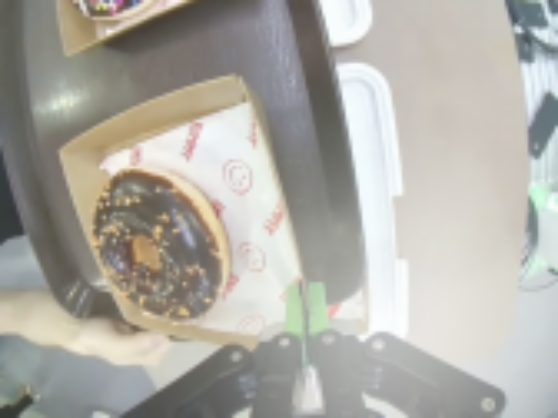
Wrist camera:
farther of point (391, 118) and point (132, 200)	point (391, 118)
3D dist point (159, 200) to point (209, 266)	4 centimetres
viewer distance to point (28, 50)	20 centimetres
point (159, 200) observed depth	15 centimetres
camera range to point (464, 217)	43 centimetres
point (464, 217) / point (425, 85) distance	21 centimetres
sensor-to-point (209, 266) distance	15 centimetres
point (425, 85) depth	37 centimetres
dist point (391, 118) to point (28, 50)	41 centimetres
